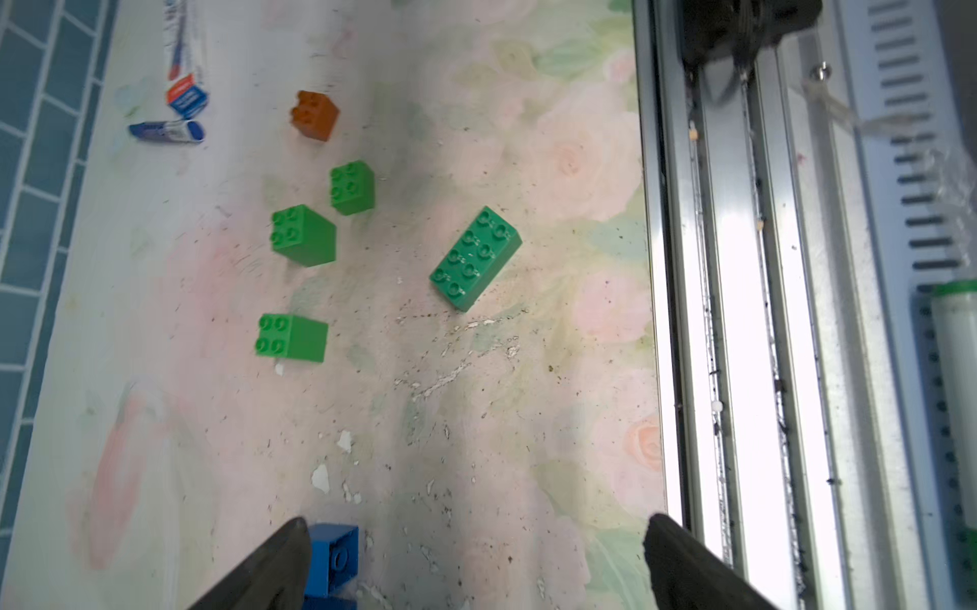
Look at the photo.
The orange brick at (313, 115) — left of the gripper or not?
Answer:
yes
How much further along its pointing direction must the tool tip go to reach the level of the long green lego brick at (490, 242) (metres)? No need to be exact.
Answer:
approx. 0.17m
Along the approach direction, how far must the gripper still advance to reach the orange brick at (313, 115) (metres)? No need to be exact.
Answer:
approx. 0.29m
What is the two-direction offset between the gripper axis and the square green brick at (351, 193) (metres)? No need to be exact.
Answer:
0.10m to the left, 0.05m up
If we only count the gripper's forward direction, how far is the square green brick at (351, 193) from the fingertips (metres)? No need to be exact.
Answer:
approx. 0.23m
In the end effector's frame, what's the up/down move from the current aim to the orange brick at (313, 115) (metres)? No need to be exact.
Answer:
0.11m up
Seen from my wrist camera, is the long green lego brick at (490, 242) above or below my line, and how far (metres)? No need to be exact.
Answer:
0.03m up
